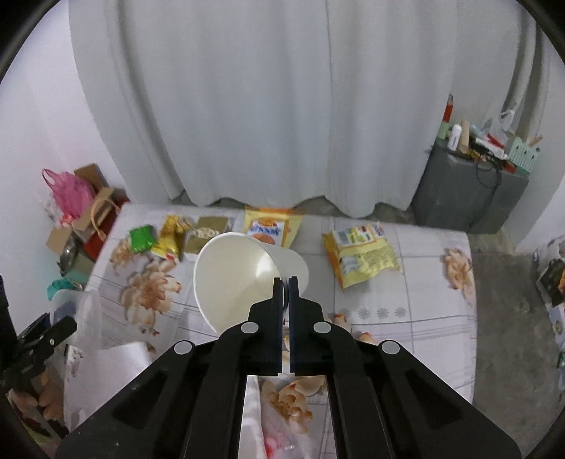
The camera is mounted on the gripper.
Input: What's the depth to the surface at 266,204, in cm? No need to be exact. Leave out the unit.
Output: 109
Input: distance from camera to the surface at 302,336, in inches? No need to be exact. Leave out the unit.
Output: 3
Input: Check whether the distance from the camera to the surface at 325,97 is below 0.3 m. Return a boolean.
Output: False
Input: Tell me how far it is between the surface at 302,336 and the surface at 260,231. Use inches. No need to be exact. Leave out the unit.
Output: 8
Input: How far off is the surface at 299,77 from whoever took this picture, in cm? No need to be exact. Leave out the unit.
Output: 60
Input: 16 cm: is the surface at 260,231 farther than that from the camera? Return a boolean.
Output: True
